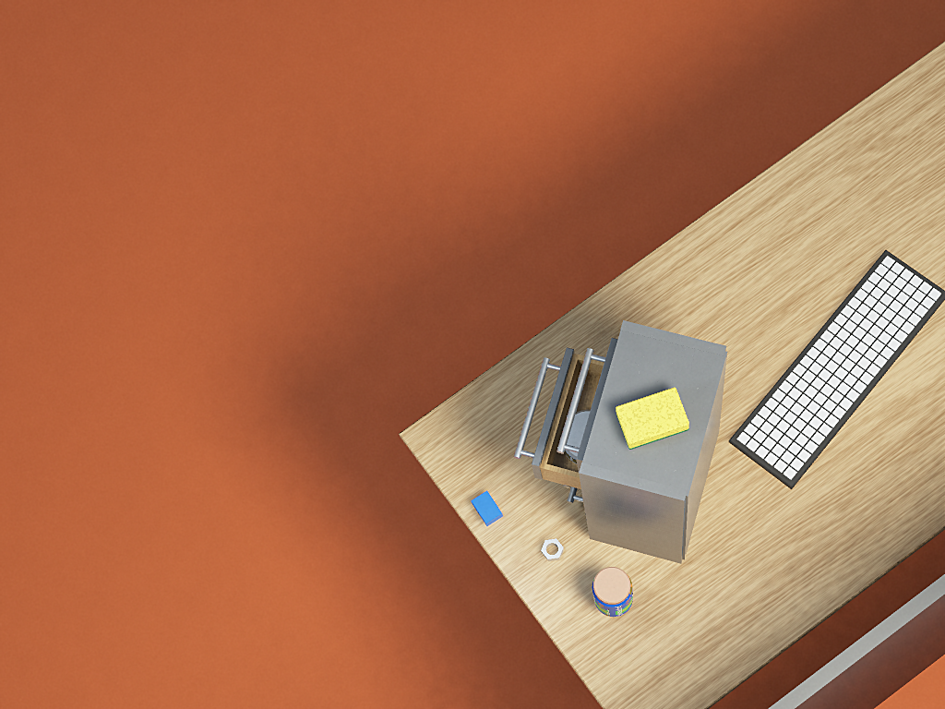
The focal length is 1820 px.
(1) The block at (486,508) or the sponge at (652,418), farther from camera?
Solution: The block.
(2) Tell me the distance between the camera and the keyboard at (838,369).
Solution: ~10.0 ft.
(3) Report the depth value at the nut at (549,544).
Solution: ~9.8 ft.
(4) Determine the distance from the keyboard at (838,369) to the nut at (549,544).
Solution: ~1.9 ft.
(5) The spot at (185,174) is how far from the camera?
Solution: ~13.9 ft.
(6) Where along the depth axis is the spot at (209,92), counting from the camera?
Solution: ~14.1 ft.
